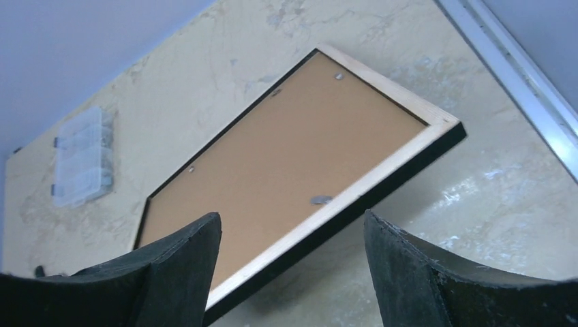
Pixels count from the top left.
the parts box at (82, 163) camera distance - 0.636 meters.
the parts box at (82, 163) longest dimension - 0.210 meters.
